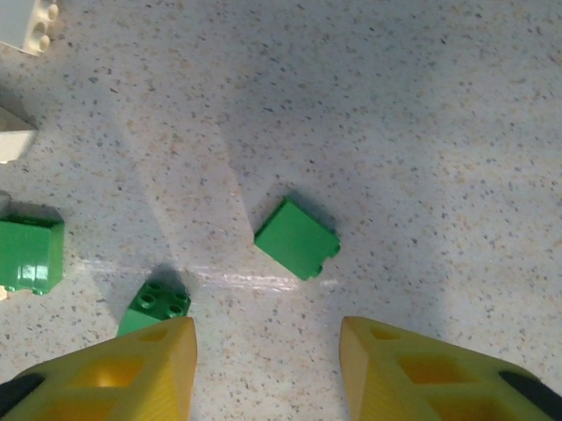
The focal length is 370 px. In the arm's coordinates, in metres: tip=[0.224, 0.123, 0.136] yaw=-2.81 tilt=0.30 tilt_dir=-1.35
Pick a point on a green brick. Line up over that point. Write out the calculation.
Green brick: at (298, 239)
Where the gripper would land: (260, 227)
Gap right in the image ≈ 0.021 m
Gap up in the image ≈ -0.006 m
Image right, in the arm's axes = (cos(yaw), sin(yaw)) = (cos(-2.81), sin(-2.81)) = (-0.946, -0.326)
Image up, in the arm's axes = (-sin(yaw), cos(yaw)) = (0.326, -0.946)
Move = gap right × image right + gap up × image up = 0.021 × (-0.946, -0.326) + (-0.006) × (0.326, -0.946) = (-0.022, -0.001) m
Goal = tip + move = (0.224, 0.123) + (-0.022, -0.001) = (0.202, 0.122) m
Length of the move = √((-0.022)² + (-0.001)²) = 0.022 m
Already lined up (within 0.02 m)? 0.022 ≥ 0.02, so no
